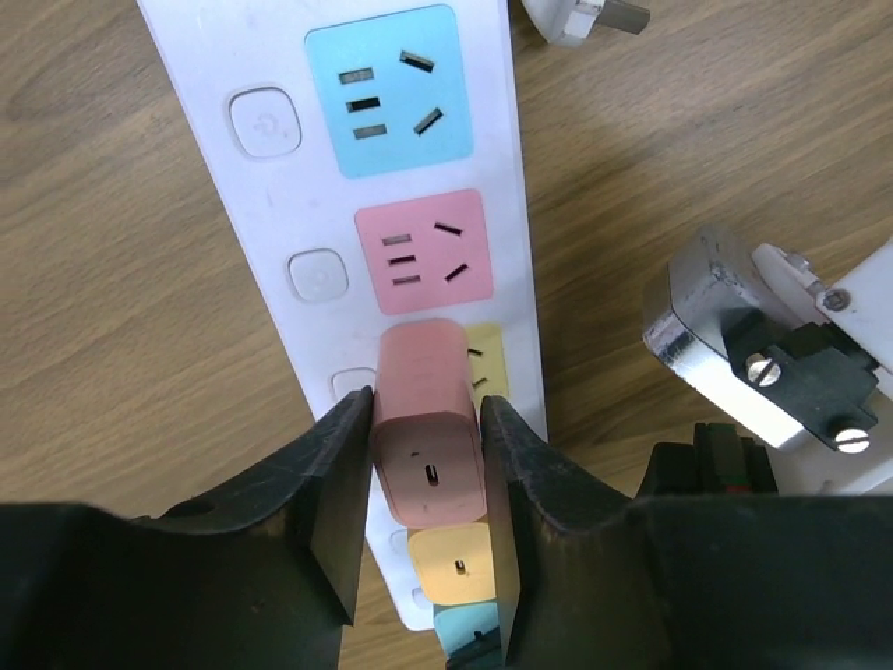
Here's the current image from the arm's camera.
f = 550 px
Ignore everything else; how wide is the pink plug at x=419, y=366? -> The width across the pink plug at x=419, y=366 works out to 0.025 m.
Along its longest axis, how long is the pink plug at x=419, y=366? -> The longest visible dimension of the pink plug at x=419, y=366 is 0.058 m.
Which is the more faraway one, the pink plug at x=419, y=366 or the yellow plug at x=455, y=561? -> Comparing the yellow plug at x=455, y=561 and the pink plug at x=419, y=366, the more distant object is the yellow plug.
Tell me the distance between the teal plug at x=469, y=635 and the pink plug at x=419, y=366. -> The segment joining the teal plug at x=469, y=635 and the pink plug at x=419, y=366 has a length of 0.105 m.
